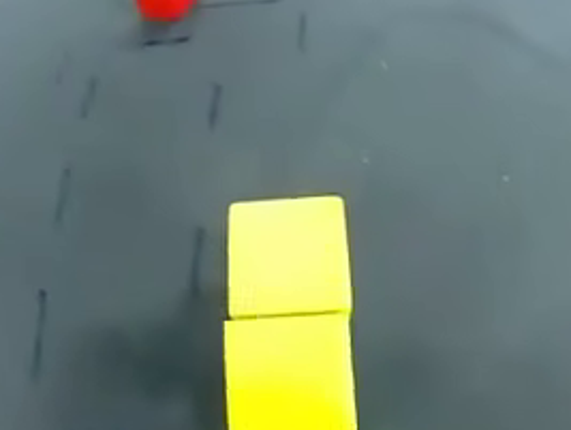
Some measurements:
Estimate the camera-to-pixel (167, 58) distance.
The range from the camera to pixel (167, 58) is 266 millimetres.

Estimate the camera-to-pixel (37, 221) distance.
The range from the camera to pixel (37, 221) is 227 millimetres.

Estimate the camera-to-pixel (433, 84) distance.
The range from the camera to pixel (433, 84) is 244 millimetres.

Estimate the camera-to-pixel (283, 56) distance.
The range from the camera to pixel (283, 56) is 258 millimetres.

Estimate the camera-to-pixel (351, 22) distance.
The range from the camera to pixel (351, 22) is 268 millimetres.

